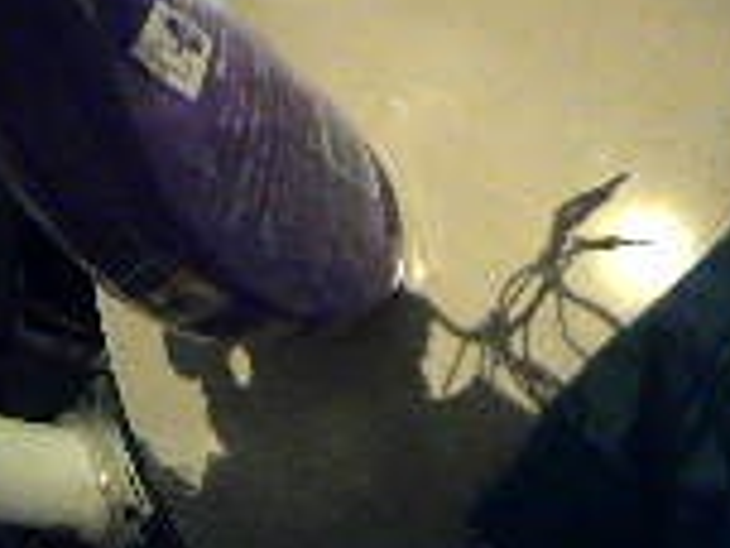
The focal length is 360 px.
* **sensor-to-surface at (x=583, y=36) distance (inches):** 5
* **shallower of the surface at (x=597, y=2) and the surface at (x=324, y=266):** surface at (x=324, y=266)
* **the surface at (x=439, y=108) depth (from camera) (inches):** 6
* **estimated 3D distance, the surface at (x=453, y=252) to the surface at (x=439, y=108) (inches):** 3
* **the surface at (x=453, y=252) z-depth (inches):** 6
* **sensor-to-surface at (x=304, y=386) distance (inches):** 6
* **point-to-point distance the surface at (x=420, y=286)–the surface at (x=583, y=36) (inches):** 5
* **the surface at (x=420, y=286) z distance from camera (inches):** 6
